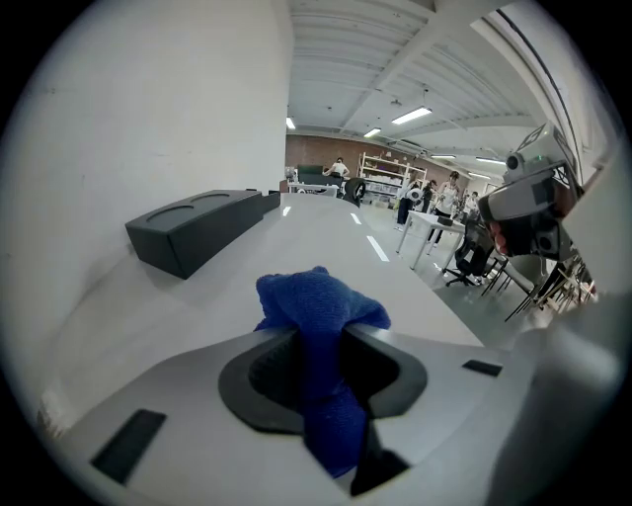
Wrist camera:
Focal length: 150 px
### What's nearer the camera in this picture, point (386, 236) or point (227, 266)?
Between point (386, 236) and point (227, 266), the one closer to the camera is point (227, 266).

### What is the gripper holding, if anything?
It is holding a blue cloth.

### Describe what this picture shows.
A wide-angle view from a gripper holding a blue cloth over a white table, with a dark box-like object by the wall on the left and people in a large workroom in the background.

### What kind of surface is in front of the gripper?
A smooth white tabletop

